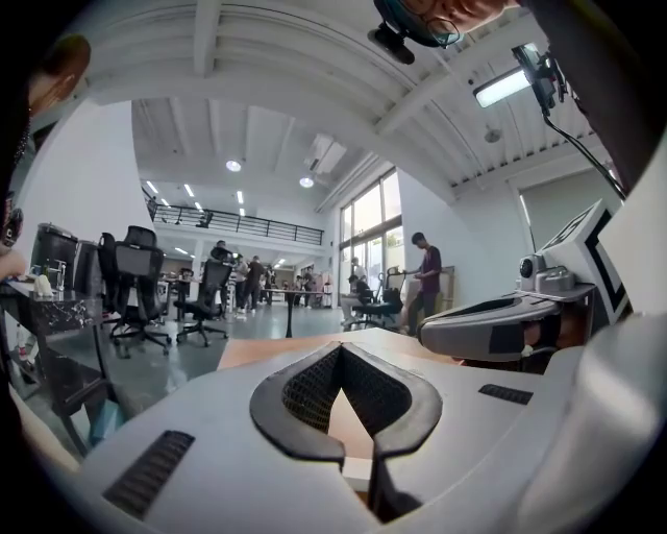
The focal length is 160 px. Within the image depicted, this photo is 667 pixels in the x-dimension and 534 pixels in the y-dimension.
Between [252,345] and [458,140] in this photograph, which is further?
[458,140]

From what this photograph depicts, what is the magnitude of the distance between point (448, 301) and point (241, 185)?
749.5 centimetres

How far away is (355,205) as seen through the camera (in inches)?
223.93

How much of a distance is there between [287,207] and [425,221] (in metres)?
5.349

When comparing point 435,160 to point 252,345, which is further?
point 435,160

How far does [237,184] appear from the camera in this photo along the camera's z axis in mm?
5242

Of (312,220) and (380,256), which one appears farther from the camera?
(312,220)

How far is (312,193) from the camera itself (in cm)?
663.8

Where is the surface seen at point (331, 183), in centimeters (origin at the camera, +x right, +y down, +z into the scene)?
(-18.8, -327.3, 579.3)

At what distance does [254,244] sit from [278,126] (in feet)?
13.099

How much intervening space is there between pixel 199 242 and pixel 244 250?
5.553 ft

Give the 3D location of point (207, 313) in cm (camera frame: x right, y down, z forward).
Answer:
(-148.6, 54.9, 148.3)

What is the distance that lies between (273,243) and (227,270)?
4.006 metres

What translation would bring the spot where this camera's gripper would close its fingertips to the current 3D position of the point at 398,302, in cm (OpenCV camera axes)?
(101.1, 55.8, 235.2)

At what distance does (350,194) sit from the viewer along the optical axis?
5.565 m

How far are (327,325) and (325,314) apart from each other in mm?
1311

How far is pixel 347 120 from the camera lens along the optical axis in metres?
1.260

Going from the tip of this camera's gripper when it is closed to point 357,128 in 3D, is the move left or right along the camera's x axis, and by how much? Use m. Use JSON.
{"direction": "right", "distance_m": 0.214}

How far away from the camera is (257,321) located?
2.978 meters

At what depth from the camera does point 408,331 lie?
2.290 metres

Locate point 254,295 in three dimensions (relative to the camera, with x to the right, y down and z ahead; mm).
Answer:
(-2181, 795, 3886)

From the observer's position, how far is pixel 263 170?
548.7 cm

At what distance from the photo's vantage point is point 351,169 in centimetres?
457.2

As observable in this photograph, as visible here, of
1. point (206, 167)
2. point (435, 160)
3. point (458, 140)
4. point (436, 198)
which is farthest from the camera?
point (206, 167)

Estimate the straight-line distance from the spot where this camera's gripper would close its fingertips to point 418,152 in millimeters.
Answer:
2520

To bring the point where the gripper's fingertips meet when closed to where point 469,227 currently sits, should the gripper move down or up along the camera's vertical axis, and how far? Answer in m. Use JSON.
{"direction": "up", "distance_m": 0.694}

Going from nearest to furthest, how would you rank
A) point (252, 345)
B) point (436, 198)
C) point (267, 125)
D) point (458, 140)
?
point (252, 345) < point (458, 140) < point (436, 198) < point (267, 125)
